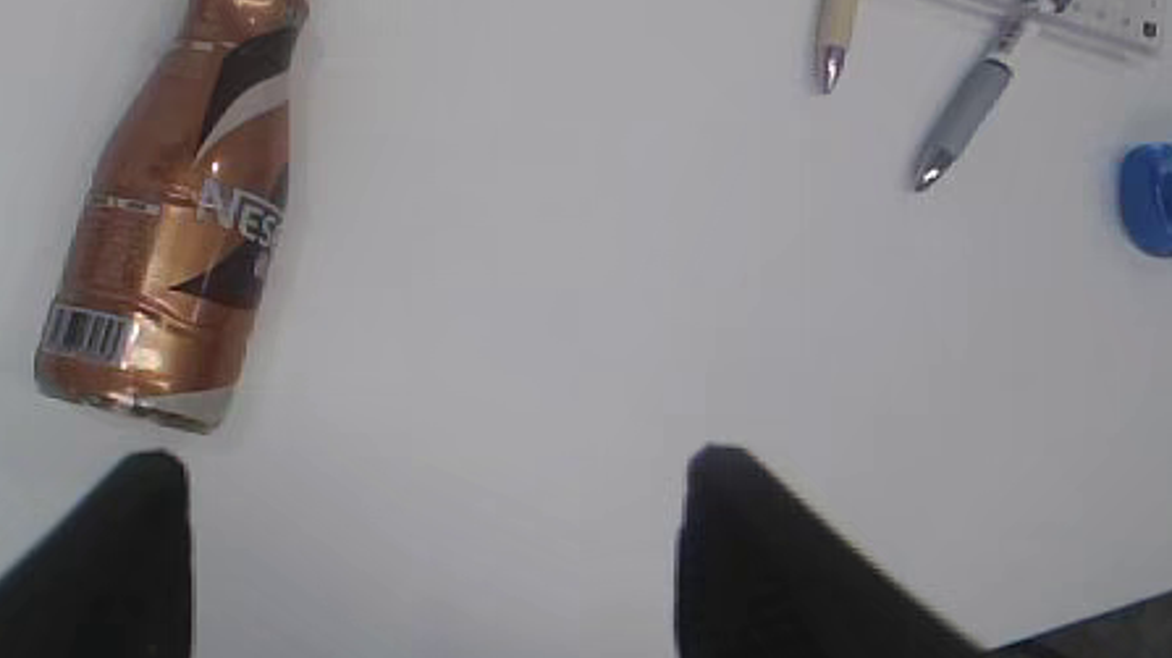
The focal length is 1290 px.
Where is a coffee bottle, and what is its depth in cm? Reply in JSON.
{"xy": [190, 229], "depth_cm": 36.0}
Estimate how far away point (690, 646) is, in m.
0.116
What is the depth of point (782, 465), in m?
0.437
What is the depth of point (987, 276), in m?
0.459
